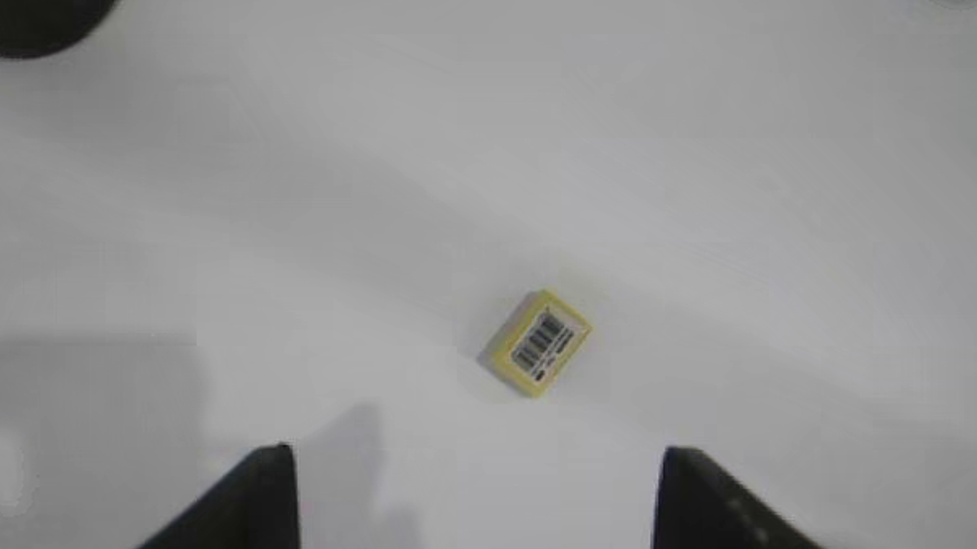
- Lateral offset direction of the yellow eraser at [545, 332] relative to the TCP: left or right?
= right
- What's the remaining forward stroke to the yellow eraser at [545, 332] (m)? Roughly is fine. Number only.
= 0.14
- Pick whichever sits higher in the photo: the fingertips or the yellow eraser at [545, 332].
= the yellow eraser at [545, 332]
